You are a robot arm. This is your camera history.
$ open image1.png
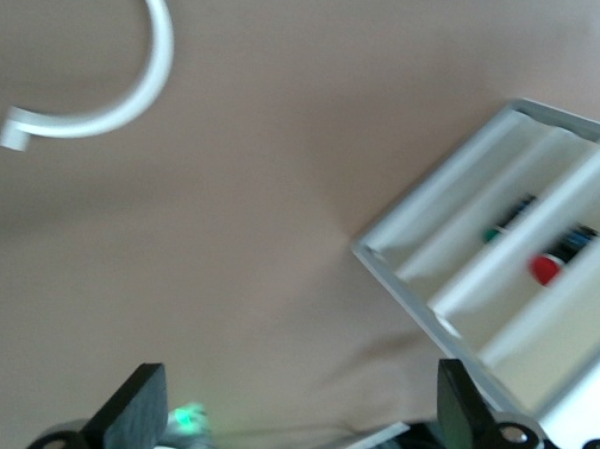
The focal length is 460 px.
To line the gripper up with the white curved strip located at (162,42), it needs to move 0.128 m to the left.
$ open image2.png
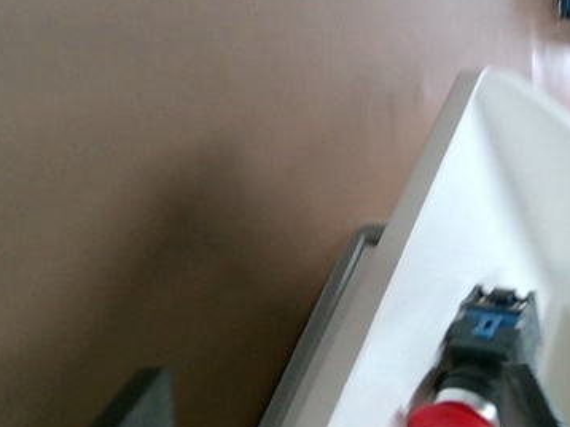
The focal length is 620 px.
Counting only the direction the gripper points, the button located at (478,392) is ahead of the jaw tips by 0.071 m.
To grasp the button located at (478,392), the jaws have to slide right.
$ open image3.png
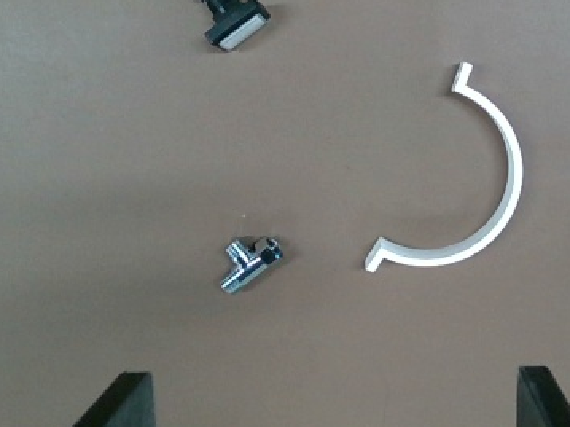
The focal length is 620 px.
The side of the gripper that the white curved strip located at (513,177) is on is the right.
